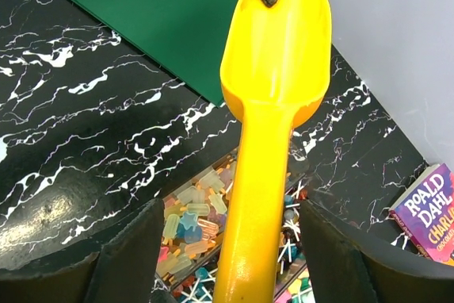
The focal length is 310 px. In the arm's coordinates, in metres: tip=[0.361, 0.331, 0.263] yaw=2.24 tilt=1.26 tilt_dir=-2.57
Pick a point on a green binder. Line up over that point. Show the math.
Green binder: at (175, 16)
Spot straight below the gripper: (230, 207)
Error right in the picture ≈ -0.020 m
Error up in the picture ≈ 0.339 m
Picture right, in the arm's axes = (cos(yaw), sin(yaw)) = (cos(2.24), sin(2.24)) = (-0.620, 0.784)
Picture up, in the arm's axes = (-sin(yaw), cos(yaw)) = (-0.784, -0.620)
Move = error right · picture right + error up · picture up = -0.020 · (-0.620, 0.784) + 0.339 · (-0.784, -0.620) = (-0.253, -0.226) m
New position = tip + move = (0.361, 0.331) + (-0.253, -0.226) = (0.108, 0.105) m
Distance to move = √((-0.253)² + (-0.226)²) = 0.339 m
Lined up to begin with (within 0.02 m)? 0.339 ≥ 0.02, so no
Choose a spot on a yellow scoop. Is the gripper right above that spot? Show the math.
Yellow scoop: at (275, 74)
Spot straight below the gripper: (230, 207)
Error right in the picture ≈ 0.025 m
Error up in the picture ≈ 0.078 m
Picture right, in the arm's axes = (cos(yaw), sin(yaw)) = (cos(2.24), sin(2.24)) = (-0.620, 0.784)
Picture up, in the arm's axes = (-sin(yaw), cos(yaw)) = (-0.784, -0.620)
Move = error right · picture right + error up · picture up = 0.025 · (-0.620, 0.784) + 0.078 · (-0.784, -0.620) = (-0.077, -0.029) m
New position = tip + move = (0.361, 0.331) + (-0.077, -0.029) = (0.284, 0.302) m
Distance to move = √((-0.077)² + (-0.029)²) = 0.082 m
Lined up (within 0.02 m)? 0.082 ≥ 0.02, so no
